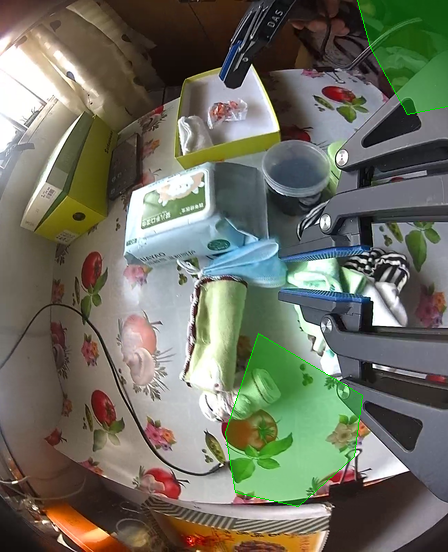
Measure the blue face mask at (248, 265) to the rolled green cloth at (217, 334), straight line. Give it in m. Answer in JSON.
{"result_m": 0.075}
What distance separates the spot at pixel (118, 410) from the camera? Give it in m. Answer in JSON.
{"result_m": 0.255}
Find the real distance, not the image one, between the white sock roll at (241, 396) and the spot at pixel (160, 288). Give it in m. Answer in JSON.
{"result_m": 0.167}
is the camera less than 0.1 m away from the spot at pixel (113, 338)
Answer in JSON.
{"result": false}
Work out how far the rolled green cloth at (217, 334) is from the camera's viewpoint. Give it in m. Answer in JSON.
{"result_m": 0.193}
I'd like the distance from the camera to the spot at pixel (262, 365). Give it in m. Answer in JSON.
{"result_m": 0.215}
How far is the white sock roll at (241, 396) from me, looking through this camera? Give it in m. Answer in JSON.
{"result_m": 0.176}
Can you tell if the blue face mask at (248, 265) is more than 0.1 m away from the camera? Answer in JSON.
{"result": true}
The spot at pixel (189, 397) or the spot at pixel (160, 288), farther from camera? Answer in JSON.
{"result": "spot at pixel (160, 288)"}
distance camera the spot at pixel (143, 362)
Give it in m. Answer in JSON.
{"result_m": 0.256}
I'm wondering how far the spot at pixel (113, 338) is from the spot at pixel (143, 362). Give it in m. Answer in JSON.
{"result_m": 0.068}
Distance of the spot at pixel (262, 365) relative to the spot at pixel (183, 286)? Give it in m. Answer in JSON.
{"result_m": 0.133}
